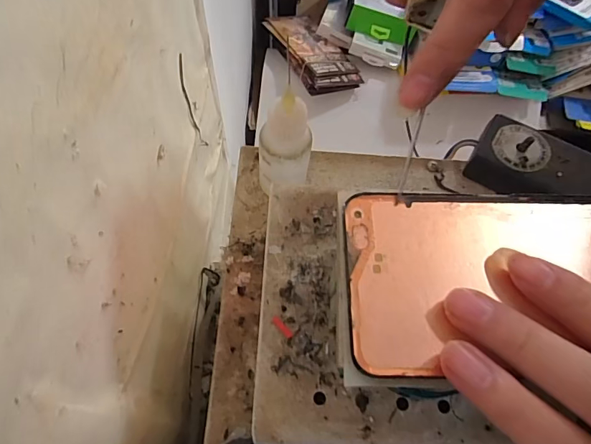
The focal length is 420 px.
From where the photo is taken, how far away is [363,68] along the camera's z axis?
869 millimetres

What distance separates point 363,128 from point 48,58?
777mm

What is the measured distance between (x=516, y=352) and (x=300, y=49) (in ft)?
2.639

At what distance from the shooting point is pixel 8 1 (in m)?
0.149

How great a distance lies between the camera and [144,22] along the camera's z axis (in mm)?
273

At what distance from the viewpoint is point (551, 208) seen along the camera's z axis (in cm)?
18.9

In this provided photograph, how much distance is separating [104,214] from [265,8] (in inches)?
32.38

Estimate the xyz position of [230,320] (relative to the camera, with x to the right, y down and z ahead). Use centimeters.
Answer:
(-4.4, 6.6, 29.0)

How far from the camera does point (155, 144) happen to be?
31.2cm

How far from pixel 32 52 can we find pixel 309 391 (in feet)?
0.629

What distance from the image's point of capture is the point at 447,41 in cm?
16.5

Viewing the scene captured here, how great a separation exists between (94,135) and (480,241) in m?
0.195

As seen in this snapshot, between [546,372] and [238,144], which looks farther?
[238,144]

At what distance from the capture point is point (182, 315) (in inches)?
16.87

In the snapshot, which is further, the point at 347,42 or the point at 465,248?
the point at 347,42

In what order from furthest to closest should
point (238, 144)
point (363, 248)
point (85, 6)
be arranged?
point (238, 144) > point (85, 6) > point (363, 248)

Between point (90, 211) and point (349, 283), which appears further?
point (90, 211)

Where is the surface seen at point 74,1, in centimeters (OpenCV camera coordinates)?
(-10.4, -10.3, 19.0)

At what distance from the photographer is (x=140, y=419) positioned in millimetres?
300

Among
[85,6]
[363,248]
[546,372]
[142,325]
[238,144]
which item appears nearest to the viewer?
[546,372]

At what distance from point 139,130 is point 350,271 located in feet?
0.606

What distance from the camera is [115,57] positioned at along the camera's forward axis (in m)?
0.236

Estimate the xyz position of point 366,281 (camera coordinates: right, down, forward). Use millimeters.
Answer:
(28, 23, 172)
